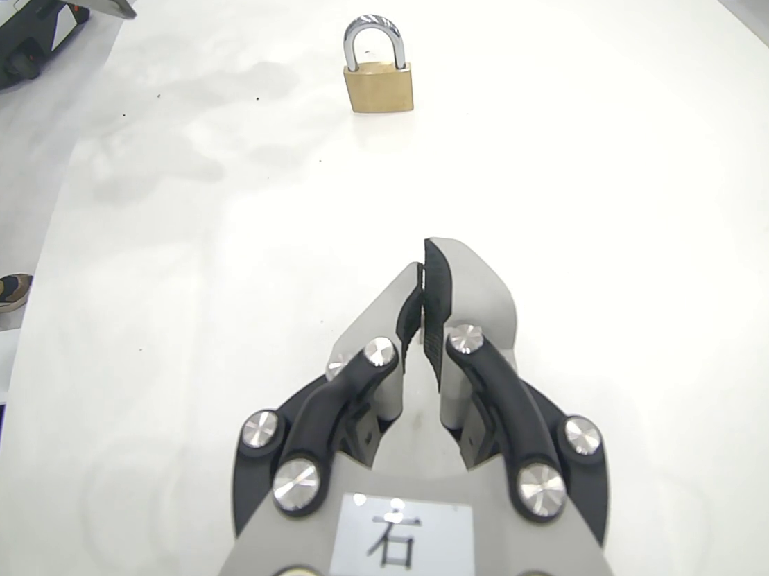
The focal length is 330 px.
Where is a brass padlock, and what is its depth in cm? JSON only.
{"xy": [376, 85], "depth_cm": 22.4}
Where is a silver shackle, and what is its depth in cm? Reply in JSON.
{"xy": [366, 21], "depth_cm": 18.9}
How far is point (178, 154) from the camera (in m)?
0.235
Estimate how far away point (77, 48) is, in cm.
140.0
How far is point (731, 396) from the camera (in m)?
0.148
